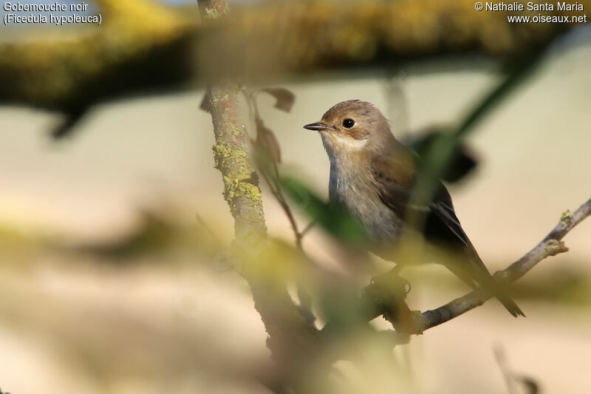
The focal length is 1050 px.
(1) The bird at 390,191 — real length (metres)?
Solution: 0.118 metres
